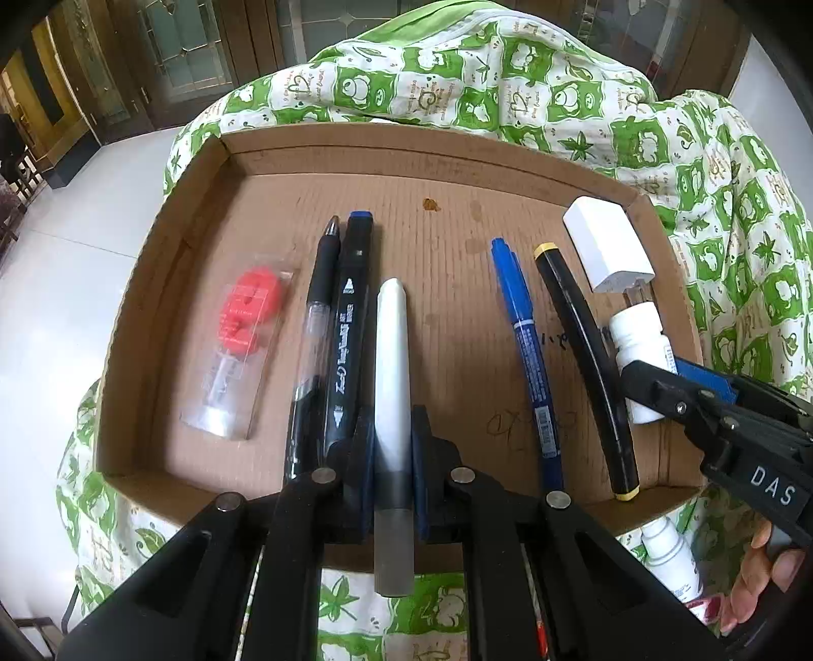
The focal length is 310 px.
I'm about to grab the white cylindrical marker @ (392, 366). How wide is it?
About 0.5 inches

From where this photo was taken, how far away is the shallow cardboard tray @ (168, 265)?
About 5.1 inches

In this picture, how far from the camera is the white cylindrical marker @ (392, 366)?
About 4.6 inches

